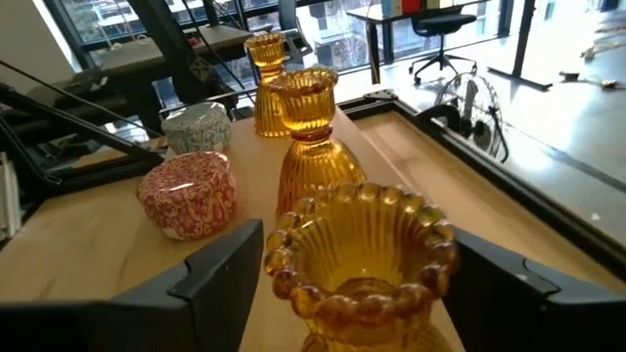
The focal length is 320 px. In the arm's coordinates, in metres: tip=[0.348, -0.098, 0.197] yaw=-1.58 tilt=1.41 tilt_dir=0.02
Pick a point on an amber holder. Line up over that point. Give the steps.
Amber holder: pixel (362, 259)
Going straight down, the gripper lands at: (350, 231)
Offset right in the image ~ 0.003 m
Offset up in the image ~ -0.011 m
Image right, in the arm's axes = (cos(yaw), sin(yaw)) = (cos(-1.58), sin(-1.58)) = (-0.009, -1.000)
Image up, in the arm's axes = (-sin(yaw), cos(yaw)) = (1.000, -0.009)
Move = offset right * image right + offset up * image up = 0.003 * (-0.009, -1.000) + (-0.011) * (1.000, -0.009) = (-0.011, -0.003) m
New position = tip + move = (0.348, -0.098) + (-0.011, -0.003) = (0.337, -0.101) m
Distance to move = sqrt((-0.011)**2 + (-0.003)**2) = 0.011 m
Already lined up (within 0.02 m)? 0.011 < 0.02, so yes
